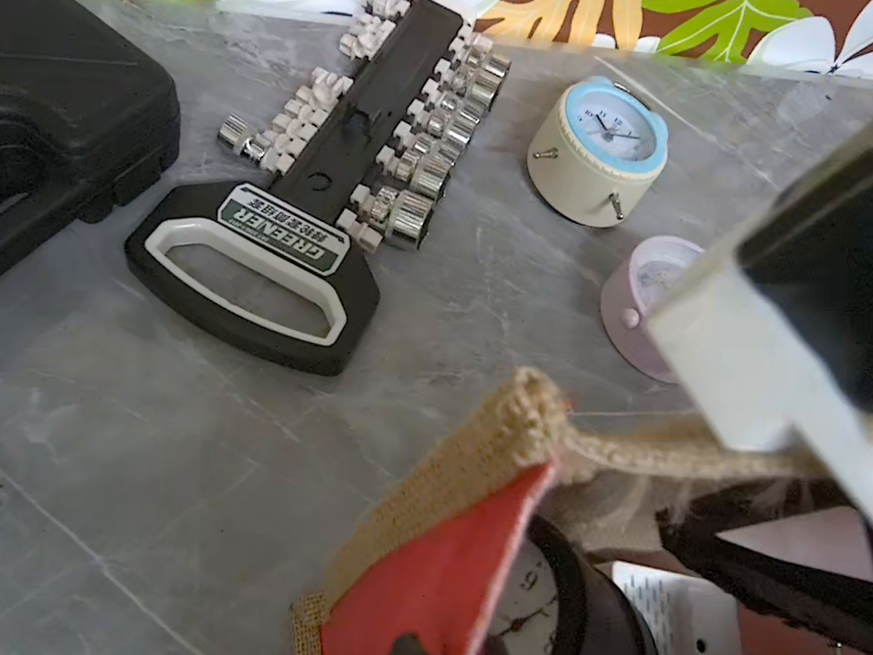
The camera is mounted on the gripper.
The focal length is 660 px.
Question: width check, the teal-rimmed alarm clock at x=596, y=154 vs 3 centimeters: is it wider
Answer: Yes

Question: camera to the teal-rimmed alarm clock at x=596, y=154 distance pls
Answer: 42.0 centimeters

